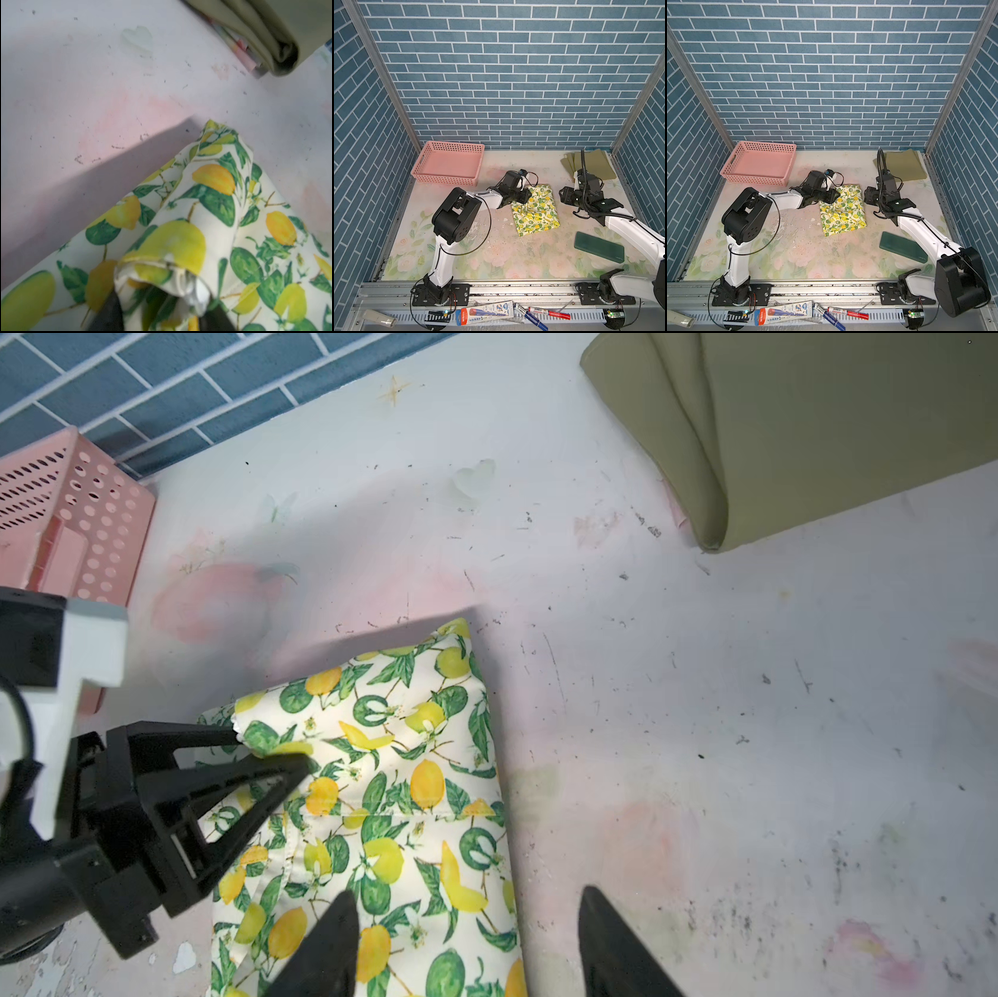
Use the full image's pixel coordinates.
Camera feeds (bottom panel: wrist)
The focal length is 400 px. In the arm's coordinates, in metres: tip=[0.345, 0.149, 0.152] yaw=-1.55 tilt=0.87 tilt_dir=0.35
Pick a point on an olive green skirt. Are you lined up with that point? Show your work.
Olive green skirt: pixel (839, 419)
Spot straight below the gripper: (551, 863)
Offset right in the picture ≈ 0.150 m
Offset up in the picture ≈ 0.177 m
Picture right, in the arm's axes = (cos(yaw), sin(yaw)) = (cos(-1.55), sin(-1.55)) = (0.021, -1.000)
Picture up, in the arm's axes = (-sin(yaw), cos(yaw)) = (1.000, 0.021)
Move = offset right × picture right + offset up × picture up = 0.150 × (0.021, -1.000) + 0.177 × (1.000, 0.021) = (0.180, -0.146) m
New position = tip + move = (0.345, 0.149) + (0.180, -0.146) = (0.525, 0.003) m
Length of the move = √(0.180² + (-0.146)²) = 0.232 m
Lined up (within 0.02 m)? 0.232 ≥ 0.02, so no
